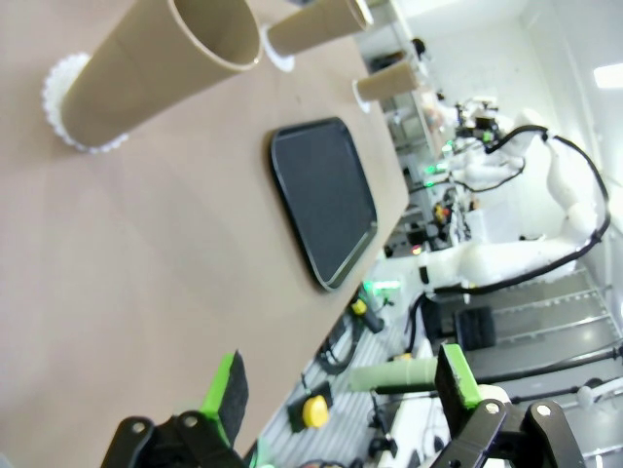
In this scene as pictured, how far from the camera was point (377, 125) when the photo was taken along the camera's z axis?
39.87 inches

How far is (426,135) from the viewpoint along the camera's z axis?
2135 mm

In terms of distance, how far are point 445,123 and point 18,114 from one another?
7.740 ft

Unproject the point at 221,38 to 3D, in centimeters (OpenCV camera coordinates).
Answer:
(-6.4, -14.5, 22.5)

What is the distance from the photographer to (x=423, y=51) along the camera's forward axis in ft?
9.765

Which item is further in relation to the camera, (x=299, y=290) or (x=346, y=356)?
(x=346, y=356)

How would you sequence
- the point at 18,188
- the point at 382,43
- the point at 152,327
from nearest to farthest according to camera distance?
the point at 18,188 → the point at 152,327 → the point at 382,43

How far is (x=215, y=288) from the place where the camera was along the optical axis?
355 millimetres

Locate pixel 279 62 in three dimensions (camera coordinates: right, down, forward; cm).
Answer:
(-5.2, -30.6, 56.7)

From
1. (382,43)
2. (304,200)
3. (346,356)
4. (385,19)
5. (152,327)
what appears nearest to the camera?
(152,327)

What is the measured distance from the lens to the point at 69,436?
0.186 meters

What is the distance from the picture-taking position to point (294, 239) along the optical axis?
50.1 centimetres

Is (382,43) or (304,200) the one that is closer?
(304,200)

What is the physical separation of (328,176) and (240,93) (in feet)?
0.780

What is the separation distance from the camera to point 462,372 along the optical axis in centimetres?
10.9

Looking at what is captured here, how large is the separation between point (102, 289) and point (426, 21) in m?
4.631

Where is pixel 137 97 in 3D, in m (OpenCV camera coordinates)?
(-0.110, -0.091, 0.198)

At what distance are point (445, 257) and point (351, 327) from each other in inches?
13.59

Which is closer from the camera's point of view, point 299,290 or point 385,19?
point 299,290

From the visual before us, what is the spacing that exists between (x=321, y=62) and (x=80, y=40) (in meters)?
0.589

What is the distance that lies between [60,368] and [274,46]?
22.09 inches

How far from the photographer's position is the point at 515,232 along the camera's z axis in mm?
2299

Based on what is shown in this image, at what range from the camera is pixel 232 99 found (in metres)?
0.437
